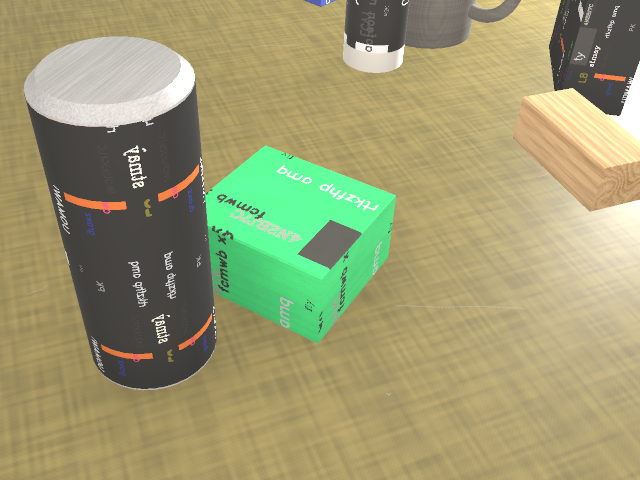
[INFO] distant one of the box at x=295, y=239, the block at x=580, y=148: block
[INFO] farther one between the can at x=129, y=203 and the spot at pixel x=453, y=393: spot at pixel x=453, y=393
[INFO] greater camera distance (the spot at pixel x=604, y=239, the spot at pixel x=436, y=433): spot at pixel x=604, y=239
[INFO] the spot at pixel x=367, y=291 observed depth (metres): 0.35
